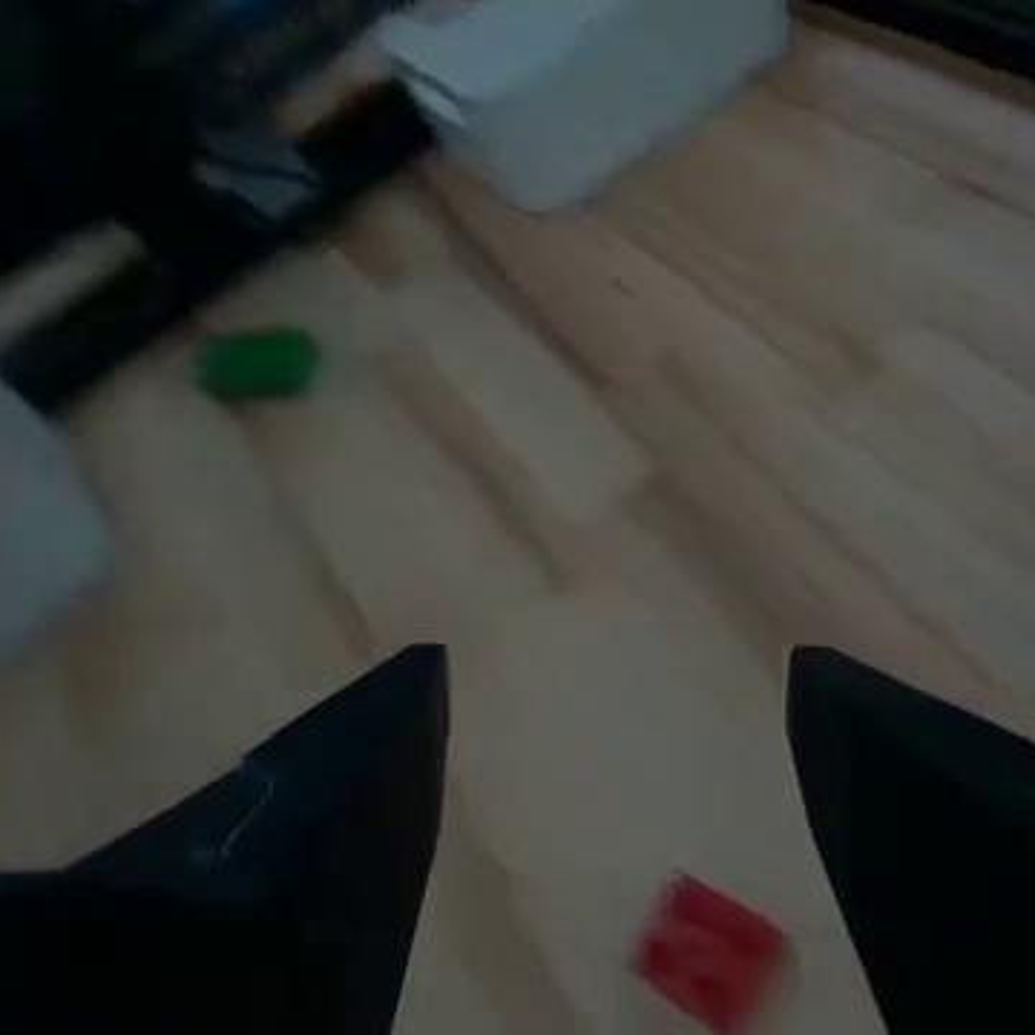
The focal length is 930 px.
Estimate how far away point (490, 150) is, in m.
0.471
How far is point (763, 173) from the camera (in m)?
0.458
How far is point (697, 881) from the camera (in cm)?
26.7
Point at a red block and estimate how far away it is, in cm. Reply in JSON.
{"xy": [711, 947], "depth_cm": 25.6}
